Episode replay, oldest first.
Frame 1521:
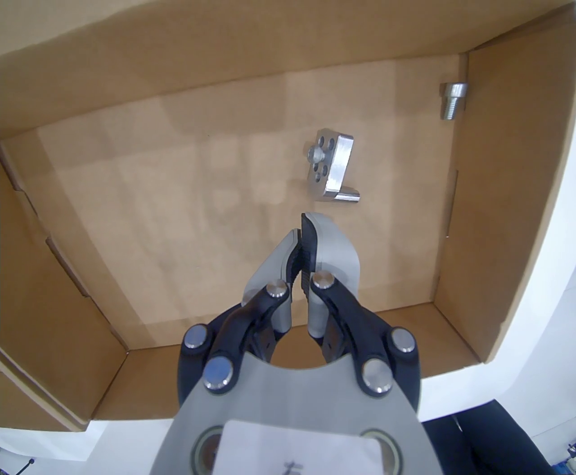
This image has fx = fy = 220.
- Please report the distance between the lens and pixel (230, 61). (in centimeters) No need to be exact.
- 10 cm
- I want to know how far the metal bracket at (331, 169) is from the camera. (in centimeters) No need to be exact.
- 12 cm
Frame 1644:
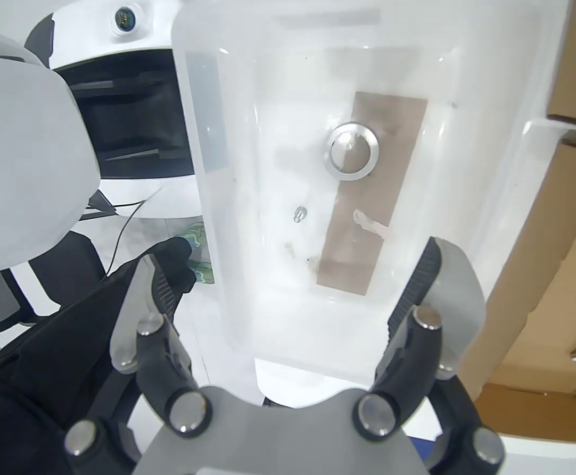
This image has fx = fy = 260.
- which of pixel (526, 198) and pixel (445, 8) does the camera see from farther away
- pixel (526, 198)
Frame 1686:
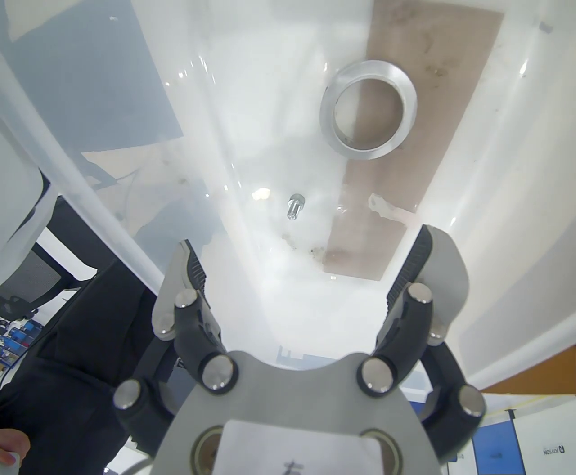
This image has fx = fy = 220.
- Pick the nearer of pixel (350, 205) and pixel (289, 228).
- pixel (350, 205)
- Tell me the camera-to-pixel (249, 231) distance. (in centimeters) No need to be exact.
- 21 cm
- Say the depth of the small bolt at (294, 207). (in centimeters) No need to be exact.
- 18 cm
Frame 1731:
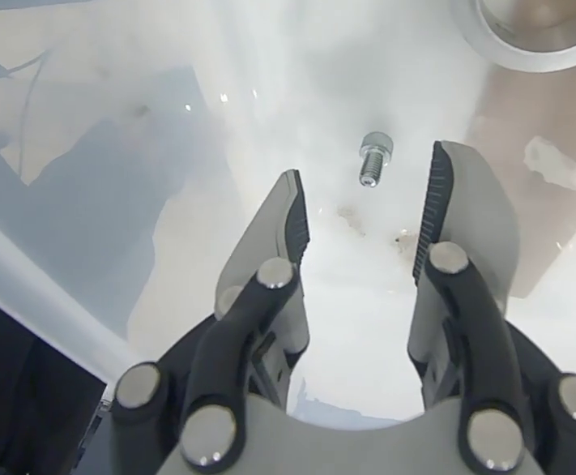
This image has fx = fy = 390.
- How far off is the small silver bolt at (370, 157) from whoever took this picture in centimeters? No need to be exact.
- 15 cm
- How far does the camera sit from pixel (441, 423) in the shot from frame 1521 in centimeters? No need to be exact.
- 73 cm
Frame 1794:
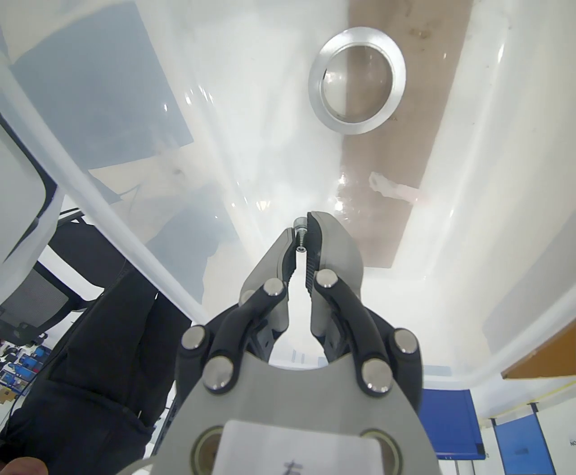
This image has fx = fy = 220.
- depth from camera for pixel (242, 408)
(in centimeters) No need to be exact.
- 5 cm
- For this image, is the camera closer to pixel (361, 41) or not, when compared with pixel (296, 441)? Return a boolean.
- false
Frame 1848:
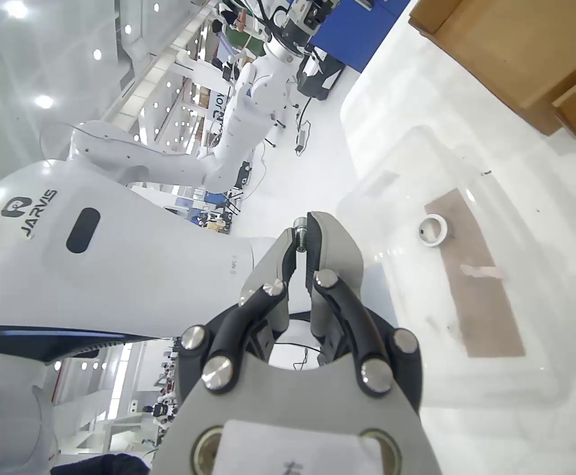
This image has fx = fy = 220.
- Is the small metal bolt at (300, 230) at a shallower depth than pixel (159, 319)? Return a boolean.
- true
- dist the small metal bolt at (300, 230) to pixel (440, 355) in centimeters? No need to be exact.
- 30 cm
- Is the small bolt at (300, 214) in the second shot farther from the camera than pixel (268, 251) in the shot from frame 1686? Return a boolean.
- true
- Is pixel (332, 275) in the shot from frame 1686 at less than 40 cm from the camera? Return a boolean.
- true
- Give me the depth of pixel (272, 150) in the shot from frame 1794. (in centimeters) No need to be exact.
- 16 cm
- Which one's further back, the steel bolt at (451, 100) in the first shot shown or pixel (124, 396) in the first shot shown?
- pixel (124, 396) in the first shot shown
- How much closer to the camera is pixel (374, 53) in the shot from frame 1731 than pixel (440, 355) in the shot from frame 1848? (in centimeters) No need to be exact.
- 16 cm
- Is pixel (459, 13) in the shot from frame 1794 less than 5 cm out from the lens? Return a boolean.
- false
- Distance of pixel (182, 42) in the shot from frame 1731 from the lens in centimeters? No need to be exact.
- 14 cm
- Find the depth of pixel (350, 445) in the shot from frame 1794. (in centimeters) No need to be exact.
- 4 cm
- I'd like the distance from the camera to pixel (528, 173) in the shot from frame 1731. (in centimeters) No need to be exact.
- 14 cm
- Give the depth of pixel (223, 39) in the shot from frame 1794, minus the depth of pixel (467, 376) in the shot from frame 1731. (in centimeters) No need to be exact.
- 5 cm
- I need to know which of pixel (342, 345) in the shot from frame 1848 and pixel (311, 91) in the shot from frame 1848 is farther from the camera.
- pixel (311, 91) in the shot from frame 1848
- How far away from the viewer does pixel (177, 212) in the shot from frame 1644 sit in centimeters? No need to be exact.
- 79 cm
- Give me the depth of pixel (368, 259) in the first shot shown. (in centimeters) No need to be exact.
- 18 cm
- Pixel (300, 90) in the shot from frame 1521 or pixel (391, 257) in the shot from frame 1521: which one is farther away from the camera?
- pixel (391, 257) in the shot from frame 1521
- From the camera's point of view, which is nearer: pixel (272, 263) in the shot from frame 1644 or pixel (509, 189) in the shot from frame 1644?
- pixel (509, 189) in the shot from frame 1644
